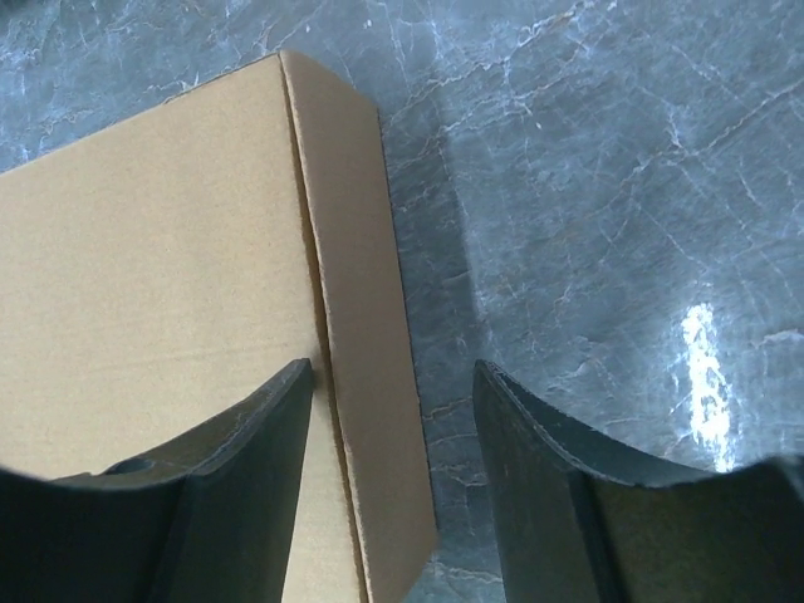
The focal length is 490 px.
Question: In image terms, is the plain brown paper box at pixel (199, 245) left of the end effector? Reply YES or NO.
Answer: YES

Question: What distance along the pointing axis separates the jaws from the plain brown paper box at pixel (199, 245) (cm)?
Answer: around 4.1 centimetres

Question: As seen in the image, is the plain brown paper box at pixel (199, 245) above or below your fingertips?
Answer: above

